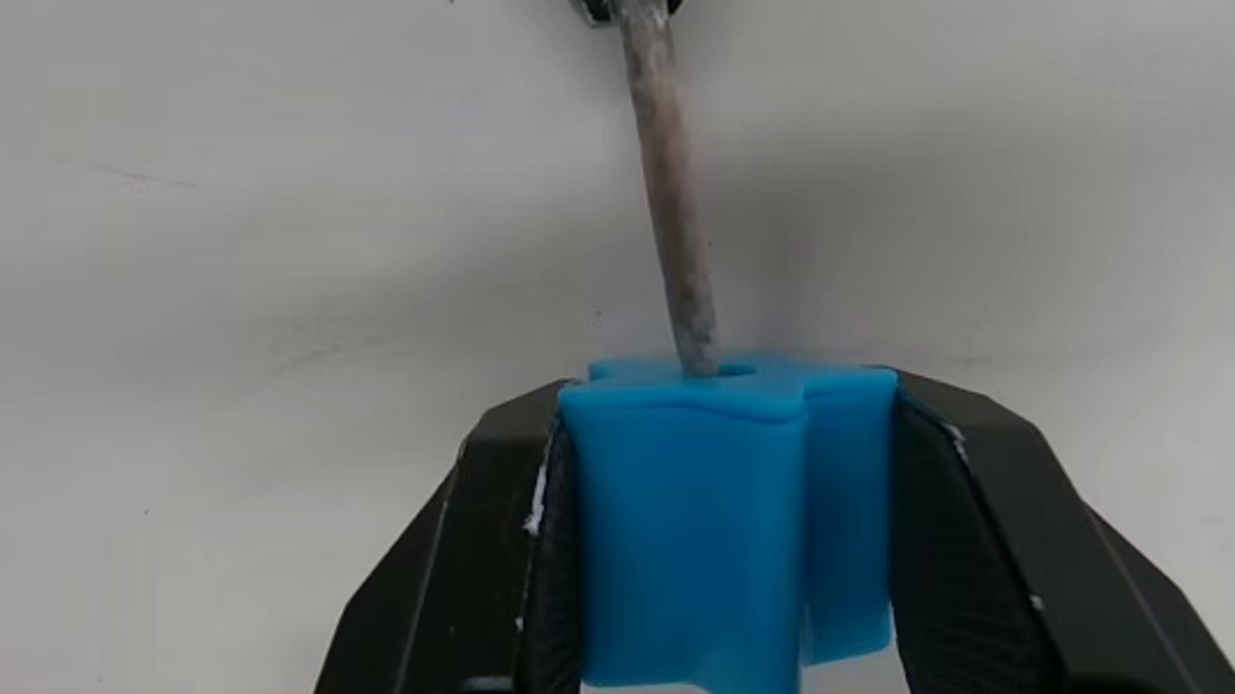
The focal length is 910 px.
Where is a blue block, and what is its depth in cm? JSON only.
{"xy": [733, 494], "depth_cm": 7.9}
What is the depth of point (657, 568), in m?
0.082
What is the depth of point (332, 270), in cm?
10.3
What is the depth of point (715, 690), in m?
0.083
